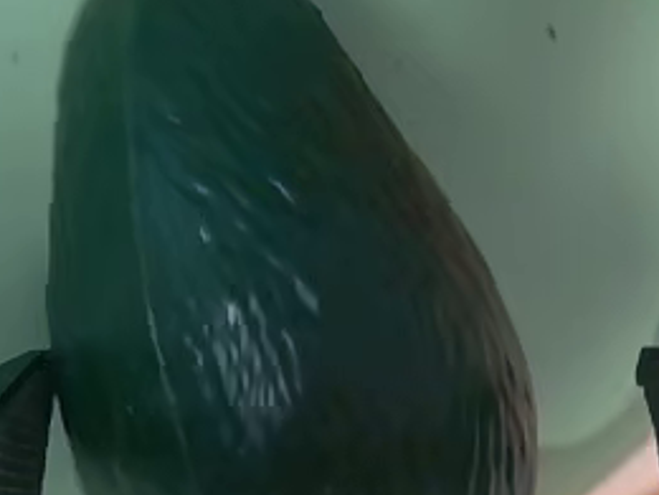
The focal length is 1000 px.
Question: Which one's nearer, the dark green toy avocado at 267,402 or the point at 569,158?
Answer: the dark green toy avocado at 267,402

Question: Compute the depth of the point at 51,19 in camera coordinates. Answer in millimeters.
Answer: approximately 125 mm

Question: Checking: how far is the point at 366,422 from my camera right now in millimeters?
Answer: approximately 109 mm

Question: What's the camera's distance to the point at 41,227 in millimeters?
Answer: approximately 131 mm

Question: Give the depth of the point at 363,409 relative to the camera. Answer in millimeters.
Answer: approximately 108 mm

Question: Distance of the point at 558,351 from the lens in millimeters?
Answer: approximately 173 mm

